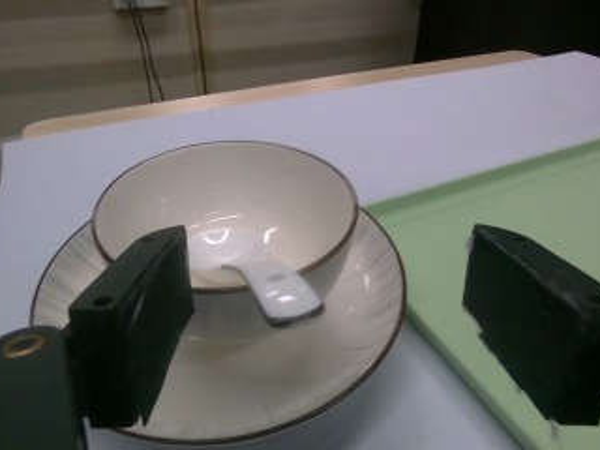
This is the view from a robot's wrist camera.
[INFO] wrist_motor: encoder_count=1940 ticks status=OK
Operator: Estimate the camera's range to the spoon near <276, 289>. Roughly is fine. Spell it out.
Robot: Fifteen centimetres
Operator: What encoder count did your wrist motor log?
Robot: The wrist motor logged an encoder count of 1940 ticks.
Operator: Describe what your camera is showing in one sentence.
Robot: A cream bowl with a white spoon in it sits on a matching dark-rimmed plate on a white table, next to a light green tray, with my dark gripper fingers in the foreground.
Operator: Give me the range from the camera to pixel <544, 75>. Roughly is fine. Spell it out.
Robot: Fifty-five centimetres
Operator: what depth is the bowl near <225, 212> at
Roughly is fine. Spell it out.
Robot: Twenty-two centimetres
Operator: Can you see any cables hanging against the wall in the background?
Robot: Yes, dark cables hang against the wall in the background.
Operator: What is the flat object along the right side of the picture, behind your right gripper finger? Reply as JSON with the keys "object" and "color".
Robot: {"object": "tray", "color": "light green"}
